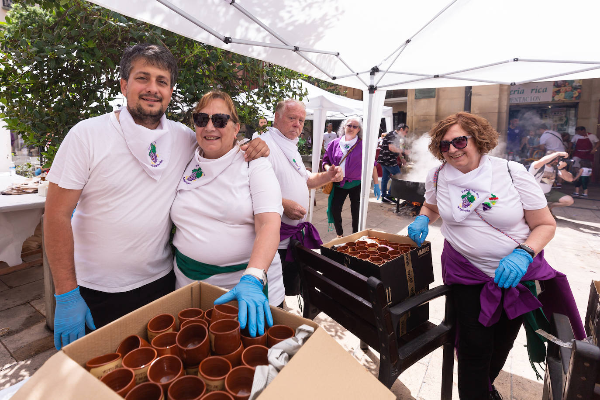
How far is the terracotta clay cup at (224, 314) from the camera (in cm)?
116.4
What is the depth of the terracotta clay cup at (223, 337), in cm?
101.9
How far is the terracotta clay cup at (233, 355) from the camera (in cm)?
99.5
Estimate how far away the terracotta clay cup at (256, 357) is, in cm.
100.5
